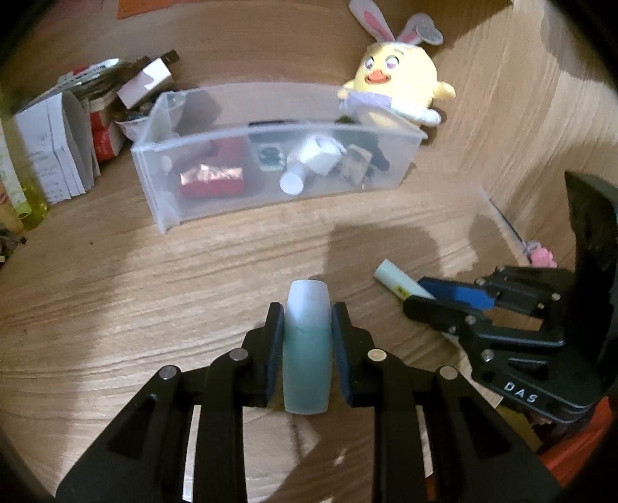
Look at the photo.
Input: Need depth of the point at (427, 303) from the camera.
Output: 134 millimeters
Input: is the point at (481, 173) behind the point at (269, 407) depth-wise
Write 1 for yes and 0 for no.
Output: 1
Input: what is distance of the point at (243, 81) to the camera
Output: 310 millimeters
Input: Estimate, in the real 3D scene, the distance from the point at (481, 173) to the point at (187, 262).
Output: 424 millimeters
